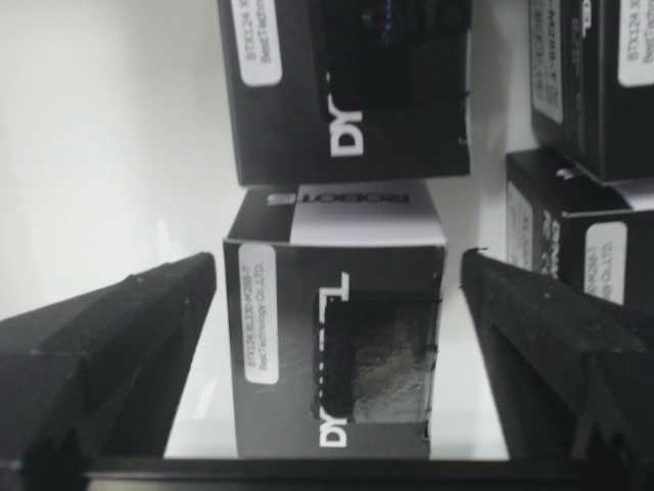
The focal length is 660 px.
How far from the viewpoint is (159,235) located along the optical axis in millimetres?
200

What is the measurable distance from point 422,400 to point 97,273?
0.11m

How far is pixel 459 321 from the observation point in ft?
0.68

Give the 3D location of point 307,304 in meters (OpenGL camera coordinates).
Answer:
(-0.003, -0.011, -0.144)

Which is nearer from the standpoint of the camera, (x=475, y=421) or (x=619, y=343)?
(x=619, y=343)

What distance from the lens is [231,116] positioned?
13.1cm

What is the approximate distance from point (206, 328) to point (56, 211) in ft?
0.19

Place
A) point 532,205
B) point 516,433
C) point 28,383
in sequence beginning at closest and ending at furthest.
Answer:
point 28,383 → point 516,433 → point 532,205

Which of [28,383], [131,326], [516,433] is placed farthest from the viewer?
[516,433]

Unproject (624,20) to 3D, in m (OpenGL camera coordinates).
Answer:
(0.056, 0.044, -0.124)

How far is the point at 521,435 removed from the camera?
4.93 inches

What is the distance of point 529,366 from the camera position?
0.409ft

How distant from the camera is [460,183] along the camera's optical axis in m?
0.19

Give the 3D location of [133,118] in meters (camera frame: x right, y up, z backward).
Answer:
(-0.053, 0.038, -0.186)

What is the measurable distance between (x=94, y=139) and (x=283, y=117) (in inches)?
3.23

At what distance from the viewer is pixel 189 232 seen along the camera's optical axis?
199 millimetres

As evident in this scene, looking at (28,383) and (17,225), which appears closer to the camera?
(28,383)

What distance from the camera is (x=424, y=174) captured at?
13.3 cm

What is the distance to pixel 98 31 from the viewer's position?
0.18 meters

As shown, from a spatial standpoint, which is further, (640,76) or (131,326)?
(640,76)

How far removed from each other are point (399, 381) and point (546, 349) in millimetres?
46

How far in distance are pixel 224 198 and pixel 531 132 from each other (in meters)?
0.09
